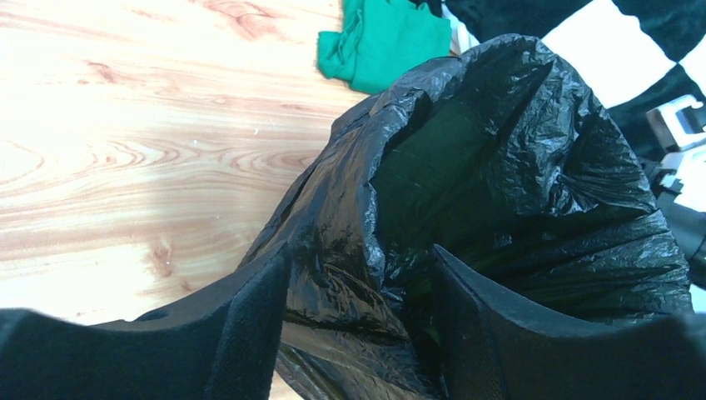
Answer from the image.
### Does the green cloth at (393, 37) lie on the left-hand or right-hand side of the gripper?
right

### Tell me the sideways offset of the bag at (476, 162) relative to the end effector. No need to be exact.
84 mm right

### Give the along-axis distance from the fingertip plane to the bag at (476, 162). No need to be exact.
111 mm

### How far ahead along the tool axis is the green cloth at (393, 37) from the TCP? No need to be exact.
405 mm

